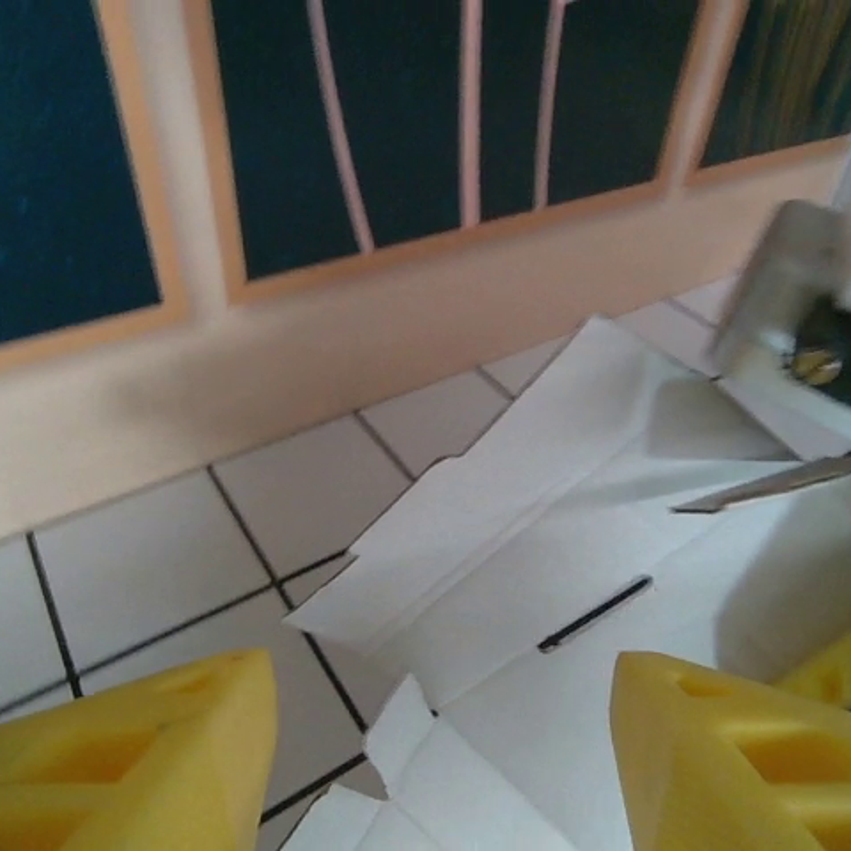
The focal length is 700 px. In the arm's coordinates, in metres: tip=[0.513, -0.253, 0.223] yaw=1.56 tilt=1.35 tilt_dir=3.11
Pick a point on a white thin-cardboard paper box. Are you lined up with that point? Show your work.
White thin-cardboard paper box: pixel (527, 530)
Where the gripper would land if lowered straight down: below the picture
Error right in the picture ≈ 0.027 m
Error up in the picture ≈ 0.074 m
Picture right, in the arm's axes = (cos(yaw), sin(yaw)) = (cos(1.56), sin(1.56)) = (0.011, 1.000)
Picture up, in the arm's axes = (-sin(yaw), cos(yaw)) = (-1.000, 0.011)
Move = error right * picture right + error up * picture up = 0.027 * (0.011, 1.000) + 0.074 * (-1.000, 0.011) = (-0.074, 0.028) m
New position = tip + move = (0.513, -0.253) + (-0.074, 0.028) = (0.439, -0.225) m
Distance to move = sqrt((-0.074)^2 + 0.028^2) = 0.079 m
Lined up (within 0.02 m)? 0.079 >= 0.02, so no
